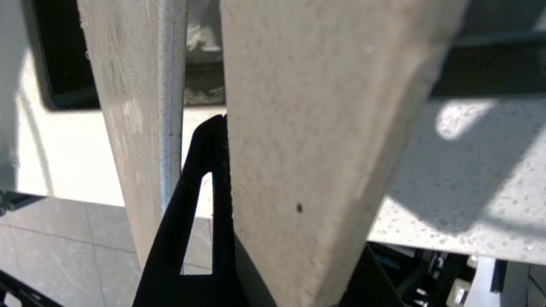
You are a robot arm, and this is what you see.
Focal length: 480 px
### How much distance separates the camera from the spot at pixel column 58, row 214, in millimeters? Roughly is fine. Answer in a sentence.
It's 1908mm away.

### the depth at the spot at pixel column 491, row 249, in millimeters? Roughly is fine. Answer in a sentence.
I'd estimate 312mm.

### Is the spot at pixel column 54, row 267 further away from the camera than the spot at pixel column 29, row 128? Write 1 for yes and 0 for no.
1

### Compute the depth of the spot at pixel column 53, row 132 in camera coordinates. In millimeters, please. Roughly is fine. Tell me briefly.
490mm.

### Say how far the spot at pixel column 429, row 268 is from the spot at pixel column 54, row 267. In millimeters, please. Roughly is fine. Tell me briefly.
Somewhere around 1641mm.

